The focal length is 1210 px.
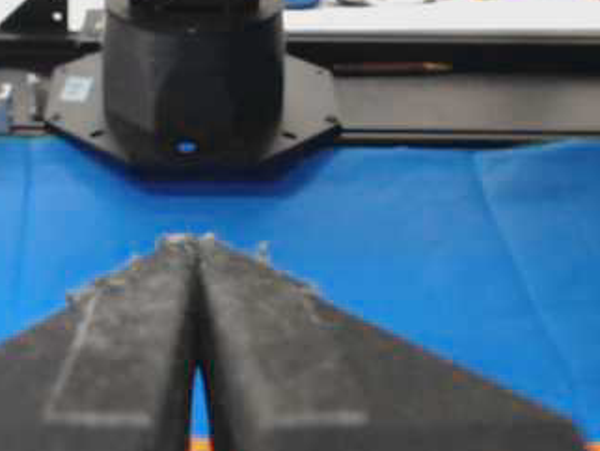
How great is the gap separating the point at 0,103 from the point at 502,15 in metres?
0.484

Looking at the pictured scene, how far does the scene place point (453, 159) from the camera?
837 mm

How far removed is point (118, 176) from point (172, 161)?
0.143ft

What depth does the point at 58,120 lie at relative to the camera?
2.648 feet

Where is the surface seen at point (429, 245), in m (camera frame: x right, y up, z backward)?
(0.077, -0.012, -0.741)

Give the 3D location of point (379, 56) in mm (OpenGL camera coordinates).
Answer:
(61, 130, -947)

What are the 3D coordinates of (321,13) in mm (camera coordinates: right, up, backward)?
(18, 185, -1066)

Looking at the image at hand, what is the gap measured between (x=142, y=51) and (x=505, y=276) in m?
0.257

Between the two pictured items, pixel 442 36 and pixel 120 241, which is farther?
pixel 442 36

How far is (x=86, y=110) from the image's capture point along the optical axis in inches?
32.11

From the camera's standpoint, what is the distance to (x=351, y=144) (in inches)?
33.36

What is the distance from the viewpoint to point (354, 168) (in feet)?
2.678

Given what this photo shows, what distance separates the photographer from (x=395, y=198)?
78.5cm

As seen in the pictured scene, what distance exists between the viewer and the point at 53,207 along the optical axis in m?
0.744

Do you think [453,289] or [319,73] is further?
[319,73]

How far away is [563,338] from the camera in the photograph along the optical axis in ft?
2.192

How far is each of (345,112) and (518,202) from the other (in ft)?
0.495

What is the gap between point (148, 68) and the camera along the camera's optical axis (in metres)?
0.749

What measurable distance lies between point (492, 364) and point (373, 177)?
201mm

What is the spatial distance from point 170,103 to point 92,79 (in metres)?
0.121
